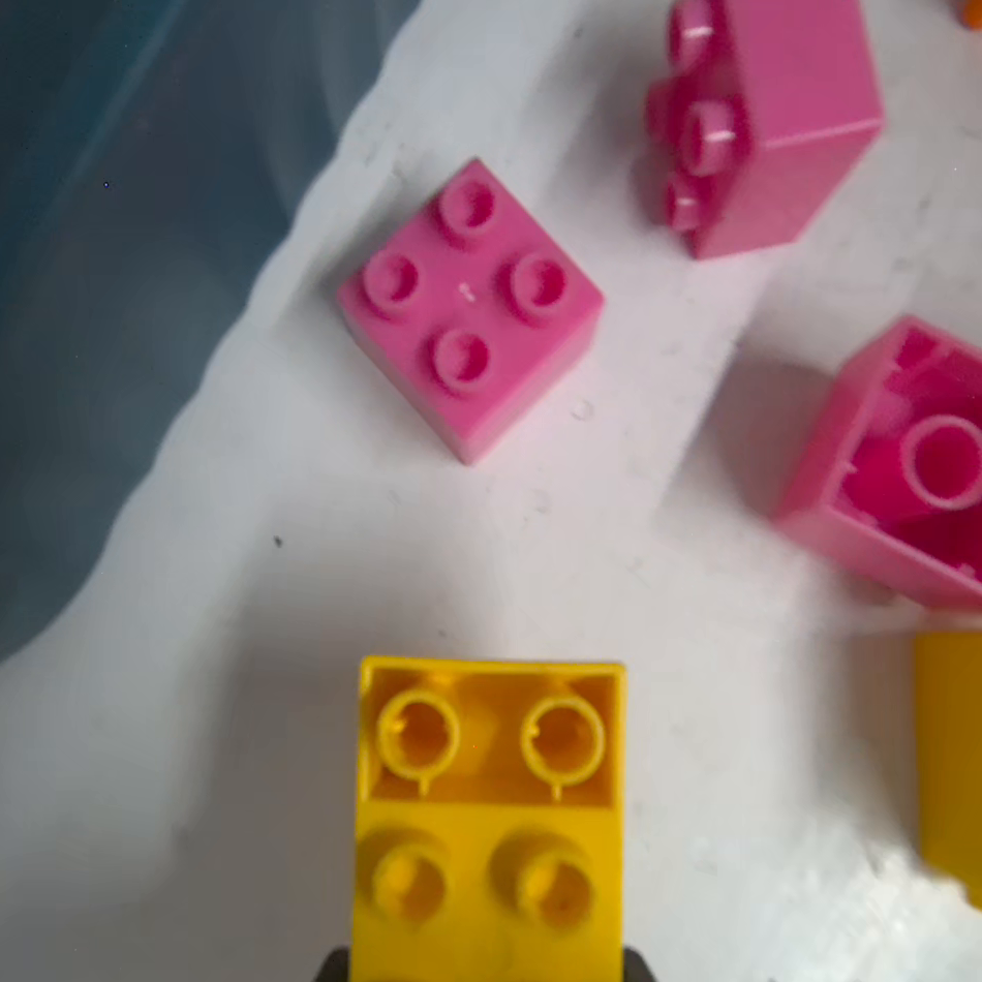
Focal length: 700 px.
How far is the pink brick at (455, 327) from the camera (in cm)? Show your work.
Physical size: about 3.3 cm
Endpoints: (396, 386), (548, 238)
Size in pixels = sqrt((548 - 396)^2 + (386 - 238)^2) = 212 px
Depth = focal length * physical size / size in pixels = 700 * 3.3 / 212 = 10.9 cm
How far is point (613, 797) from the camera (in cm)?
8.1
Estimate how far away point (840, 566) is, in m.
0.126
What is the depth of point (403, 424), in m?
0.130
